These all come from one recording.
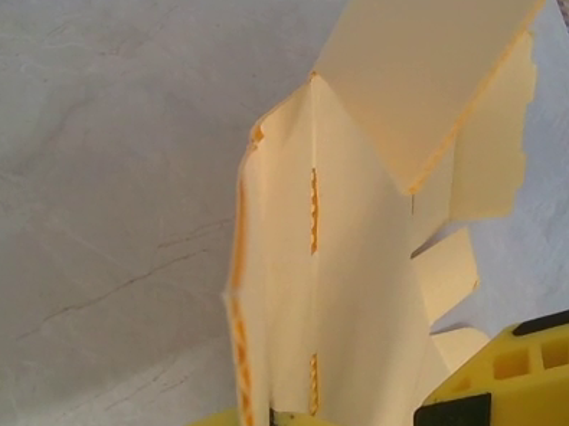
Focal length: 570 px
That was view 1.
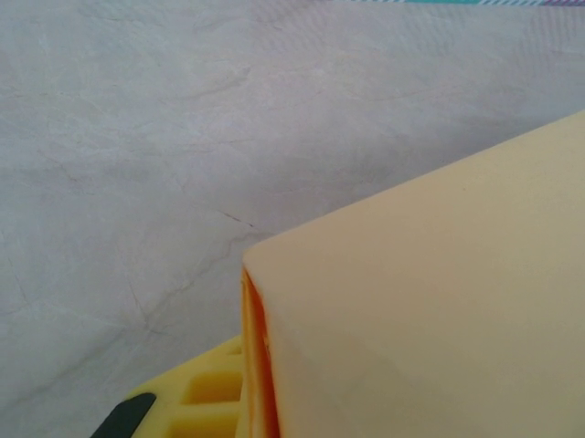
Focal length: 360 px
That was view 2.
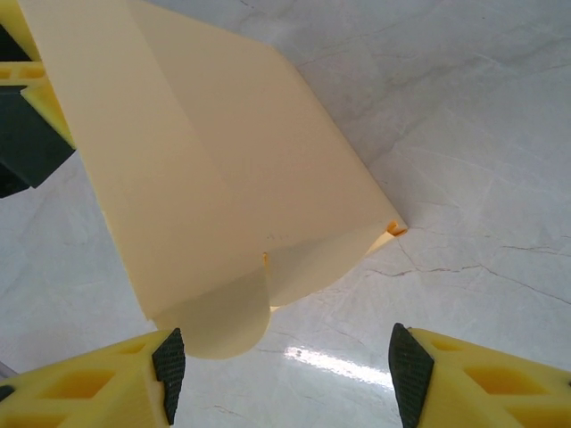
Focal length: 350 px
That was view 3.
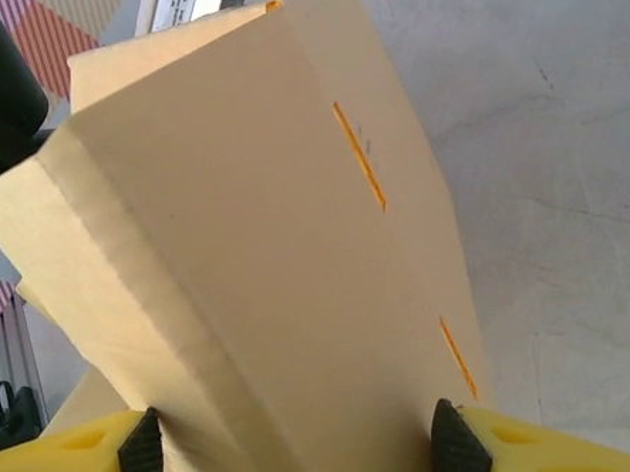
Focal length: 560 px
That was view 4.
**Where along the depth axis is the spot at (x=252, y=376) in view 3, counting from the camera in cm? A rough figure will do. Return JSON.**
{"estimate_cm": 29}

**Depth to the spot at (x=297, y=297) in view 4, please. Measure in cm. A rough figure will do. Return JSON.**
{"estimate_cm": 10}

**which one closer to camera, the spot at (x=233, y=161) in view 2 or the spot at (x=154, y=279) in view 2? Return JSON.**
{"estimate": "spot at (x=154, y=279) in view 2"}

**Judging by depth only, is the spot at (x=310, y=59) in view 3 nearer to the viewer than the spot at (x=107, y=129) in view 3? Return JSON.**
{"estimate": false}

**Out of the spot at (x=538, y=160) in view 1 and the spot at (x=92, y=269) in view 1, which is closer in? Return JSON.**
{"estimate": "spot at (x=92, y=269) in view 1"}

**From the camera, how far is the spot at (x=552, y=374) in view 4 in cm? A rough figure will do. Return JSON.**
{"estimate_cm": 24}

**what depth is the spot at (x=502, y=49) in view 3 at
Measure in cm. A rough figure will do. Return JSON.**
{"estimate_cm": 20}

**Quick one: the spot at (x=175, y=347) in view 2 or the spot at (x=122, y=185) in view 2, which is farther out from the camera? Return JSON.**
{"estimate": "spot at (x=122, y=185) in view 2"}

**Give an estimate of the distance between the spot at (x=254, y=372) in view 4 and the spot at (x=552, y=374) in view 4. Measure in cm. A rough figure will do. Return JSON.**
{"estimate_cm": 20}

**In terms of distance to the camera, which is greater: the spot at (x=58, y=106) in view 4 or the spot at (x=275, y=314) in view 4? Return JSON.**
{"estimate": "spot at (x=58, y=106) in view 4"}

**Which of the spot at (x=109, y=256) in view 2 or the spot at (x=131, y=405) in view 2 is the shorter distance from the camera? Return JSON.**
{"estimate": "spot at (x=131, y=405) in view 2"}

